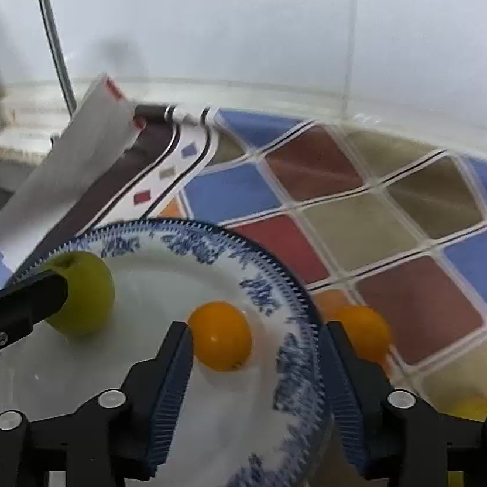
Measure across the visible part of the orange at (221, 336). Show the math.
Actual span ≈ 3.7 cm
Opposite edges: (214, 301), (228, 371)
Apparent span = √((228 − 214)² + (371 − 301)²) = 71 px
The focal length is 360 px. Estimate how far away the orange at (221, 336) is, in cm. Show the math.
Distance from the camera = focal length × actual span / apparent span = 360 × 3.7 / 71 = 18.8 cm
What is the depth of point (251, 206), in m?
0.282
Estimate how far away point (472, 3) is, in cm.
19.2
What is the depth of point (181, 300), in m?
0.214
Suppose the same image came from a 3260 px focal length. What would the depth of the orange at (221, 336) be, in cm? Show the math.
Distance from the camera = focal length × actual span / apparent span = 3260 × 3.7 / 71 = 169.9 cm
